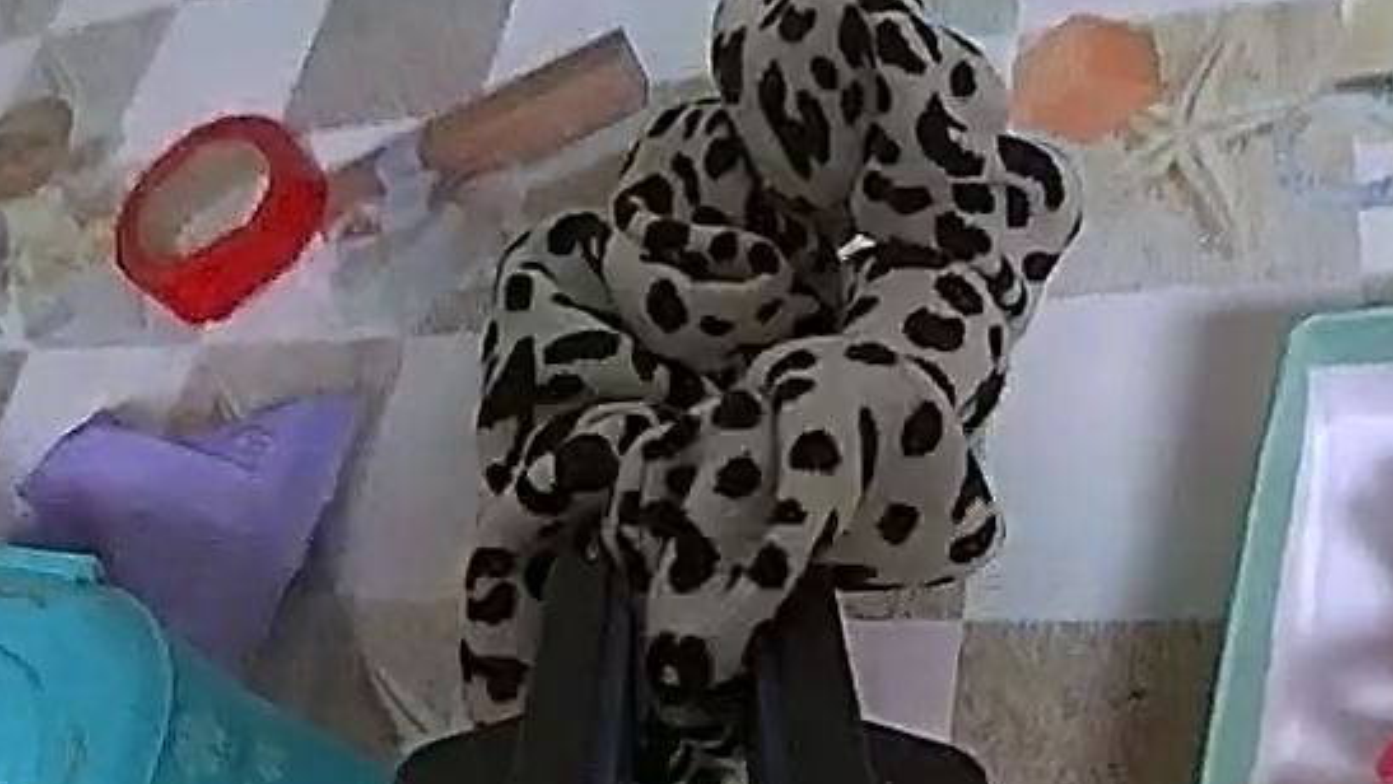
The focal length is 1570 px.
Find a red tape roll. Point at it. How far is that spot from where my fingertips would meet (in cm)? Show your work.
Where the fingertips would meet: at (678, 622), depth ~ 12.9 cm
Red tape roll: at (227, 210), depth ~ 37.8 cm
Forward = object depth - fingertip depth = 37.8 - 12.9 = 24.9 cm
Right of the fingertips ~ -10.9 cm
Down from the fingertips ~ -3.2 cm
Distance = sqrt(forward**2 + right**2 + down**2) = sqrt(24.9**2 + (-10.9)**2 + (-3.2)**2) = 27.4 cm
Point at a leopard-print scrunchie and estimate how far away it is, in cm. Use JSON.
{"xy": [770, 281], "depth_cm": 14.0}
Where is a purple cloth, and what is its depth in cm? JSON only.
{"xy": [194, 472], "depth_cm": 30.9}
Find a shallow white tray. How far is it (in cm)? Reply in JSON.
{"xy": [1328, 360], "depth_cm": 22.2}
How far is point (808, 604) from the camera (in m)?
0.119
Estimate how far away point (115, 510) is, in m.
0.298
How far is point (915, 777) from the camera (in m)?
0.096
